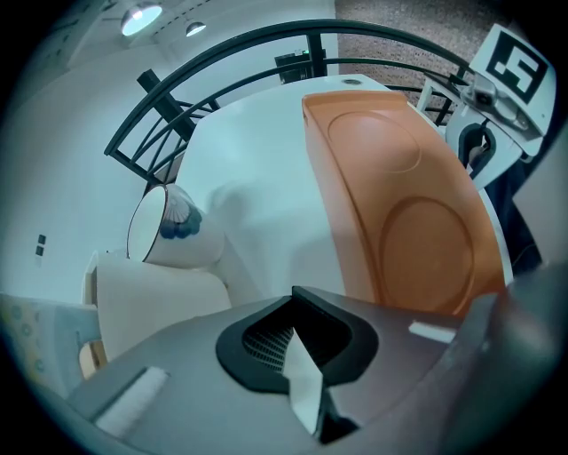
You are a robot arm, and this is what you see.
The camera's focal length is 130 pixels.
From the lens, pixel (276, 307) is about eight centimetres away.
Seen from the camera, of pixel (248, 281) and pixel (244, 307) the further one is pixel (248, 281).
In this photo, of pixel (239, 322) and pixel (240, 159), the more distant one is pixel (240, 159).
The distance between the camera and pixel (202, 180) comes out to twenty-four centimetres.
From where the picture was taken, pixel (224, 261) is about eighteen centimetres away.
